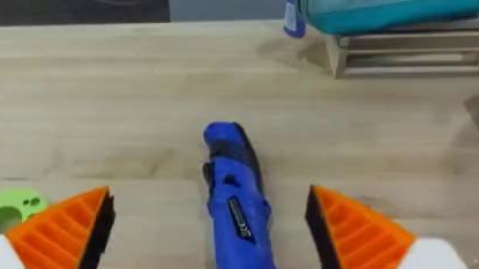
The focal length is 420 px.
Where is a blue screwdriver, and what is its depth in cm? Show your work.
Location: (239, 208)
Endpoints: (213, 236), (267, 228)
Span in the image = sqrt((267 - 213)^2 + (236 - 228)^2) = 55 px
Physical span ≈ 4.6 cm
Distance from the camera = focal length * physical span / span in the image = 420 * 4.6 / 55 = 35.1 cm
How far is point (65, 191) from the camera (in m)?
0.444
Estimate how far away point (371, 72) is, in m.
0.527
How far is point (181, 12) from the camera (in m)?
1.537
